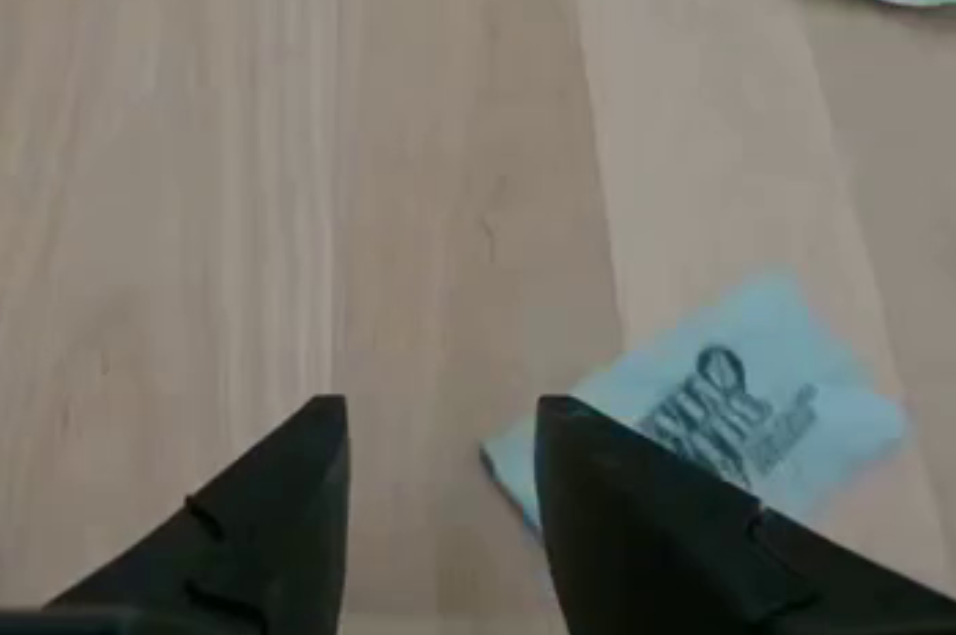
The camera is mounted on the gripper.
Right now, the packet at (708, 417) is 2 in from the gripper tips.
